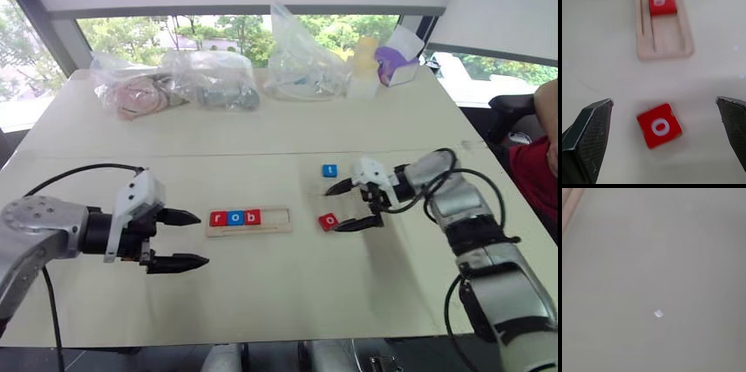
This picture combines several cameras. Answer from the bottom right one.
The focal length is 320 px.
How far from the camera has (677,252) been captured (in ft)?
0.754

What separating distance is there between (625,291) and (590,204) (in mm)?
68

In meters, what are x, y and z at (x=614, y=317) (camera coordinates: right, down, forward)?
(-0.024, 0.023, 0.195)

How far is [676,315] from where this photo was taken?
0.684 feet

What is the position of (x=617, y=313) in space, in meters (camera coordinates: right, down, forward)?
(-0.022, 0.021, 0.196)

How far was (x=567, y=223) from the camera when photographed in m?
0.210

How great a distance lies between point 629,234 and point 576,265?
0.045 metres

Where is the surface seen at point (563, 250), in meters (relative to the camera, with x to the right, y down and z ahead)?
(-0.058, -0.019, 0.201)

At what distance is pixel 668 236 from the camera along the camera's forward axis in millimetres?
233

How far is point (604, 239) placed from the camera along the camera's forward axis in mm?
215

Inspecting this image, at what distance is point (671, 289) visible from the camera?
21.6cm

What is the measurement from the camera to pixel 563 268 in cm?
19.6

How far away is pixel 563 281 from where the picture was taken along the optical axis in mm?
193

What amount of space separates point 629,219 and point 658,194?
36mm

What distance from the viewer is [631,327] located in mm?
195
